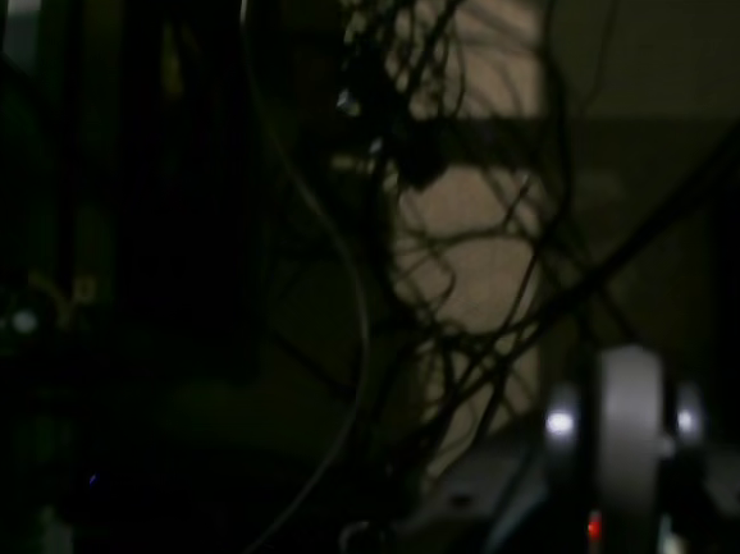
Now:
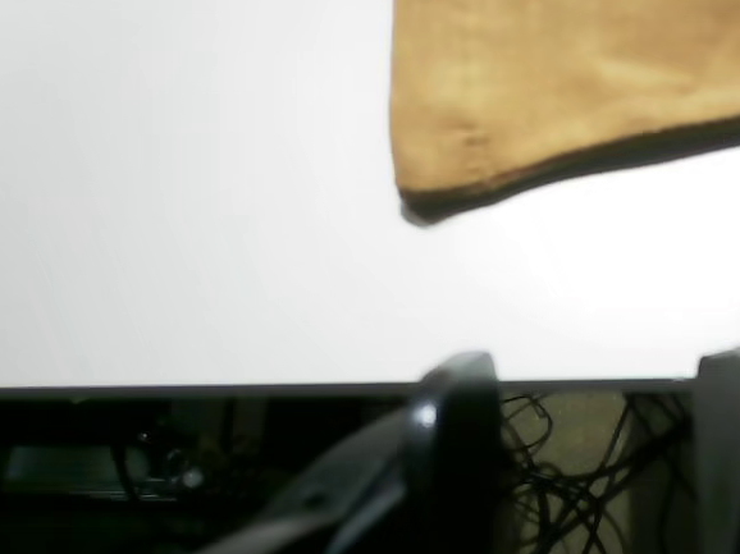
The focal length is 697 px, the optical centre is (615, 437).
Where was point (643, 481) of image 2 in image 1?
[551, 337]
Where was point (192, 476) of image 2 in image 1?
[23, 320]
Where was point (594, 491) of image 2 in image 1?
[500, 349]
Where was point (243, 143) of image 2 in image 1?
out of view
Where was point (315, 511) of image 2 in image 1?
on the gripper
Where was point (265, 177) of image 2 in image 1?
out of view
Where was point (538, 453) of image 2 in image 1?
[441, 309]
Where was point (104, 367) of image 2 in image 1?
out of view
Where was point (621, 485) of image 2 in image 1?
[529, 342]
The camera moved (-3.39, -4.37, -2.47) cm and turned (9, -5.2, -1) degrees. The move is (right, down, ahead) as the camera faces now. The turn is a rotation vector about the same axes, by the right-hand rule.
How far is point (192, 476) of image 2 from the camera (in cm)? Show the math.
In image 1: (23, 320)
Lens distortion: too large to triangulate
Estimated depth ~ 58.7 cm
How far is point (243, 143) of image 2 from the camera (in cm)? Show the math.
In image 1: out of view, so can't triangulate
Estimated depth ~ 16.1 cm
